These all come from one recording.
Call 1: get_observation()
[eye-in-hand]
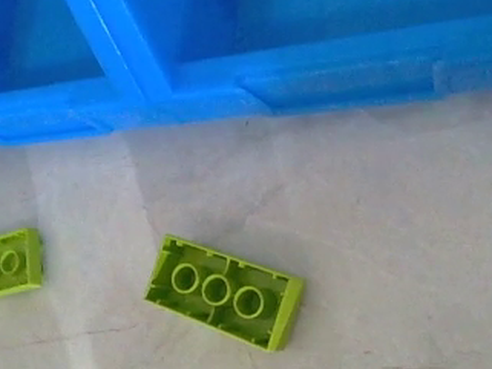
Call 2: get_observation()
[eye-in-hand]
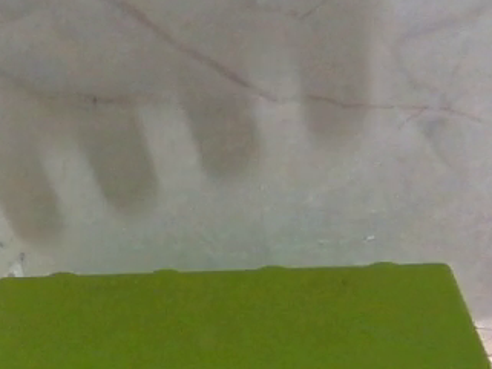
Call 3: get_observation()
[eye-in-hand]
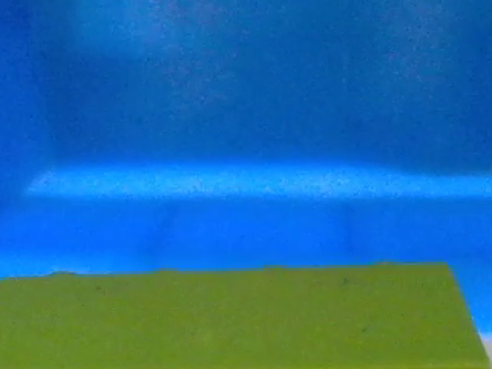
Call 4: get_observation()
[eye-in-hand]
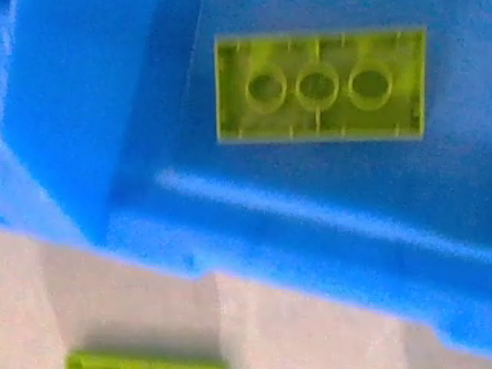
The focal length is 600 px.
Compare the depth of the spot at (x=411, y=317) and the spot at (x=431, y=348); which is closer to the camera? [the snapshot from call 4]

The spot at (x=411, y=317)

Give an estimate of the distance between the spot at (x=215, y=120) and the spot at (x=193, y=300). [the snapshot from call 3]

Approximately 8.9cm

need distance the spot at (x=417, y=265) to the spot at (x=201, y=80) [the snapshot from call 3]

Approximately 9.3cm

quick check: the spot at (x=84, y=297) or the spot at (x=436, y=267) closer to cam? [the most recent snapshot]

The spot at (x=436, y=267)

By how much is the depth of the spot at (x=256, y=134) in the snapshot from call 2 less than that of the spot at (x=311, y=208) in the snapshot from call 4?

12.6cm

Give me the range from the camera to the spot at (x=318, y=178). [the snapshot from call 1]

Approximately 26.9cm

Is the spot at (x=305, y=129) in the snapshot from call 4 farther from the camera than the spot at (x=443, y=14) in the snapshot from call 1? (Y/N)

N

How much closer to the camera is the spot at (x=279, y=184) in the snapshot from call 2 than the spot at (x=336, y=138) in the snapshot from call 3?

6.8cm

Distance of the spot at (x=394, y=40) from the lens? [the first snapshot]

Approximately 21.1cm

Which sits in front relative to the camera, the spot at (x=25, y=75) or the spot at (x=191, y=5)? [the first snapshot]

The spot at (x=191, y=5)

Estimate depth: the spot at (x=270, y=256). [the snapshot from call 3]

Approximately 12.3cm

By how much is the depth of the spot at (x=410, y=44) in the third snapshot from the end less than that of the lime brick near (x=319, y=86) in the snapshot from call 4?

10.8cm

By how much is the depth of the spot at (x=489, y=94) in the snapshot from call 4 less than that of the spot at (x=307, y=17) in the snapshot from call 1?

8.6cm

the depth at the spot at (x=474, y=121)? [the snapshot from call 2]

Approximately 8.8cm

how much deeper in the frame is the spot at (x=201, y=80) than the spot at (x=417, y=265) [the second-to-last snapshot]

Approximately 7.7cm

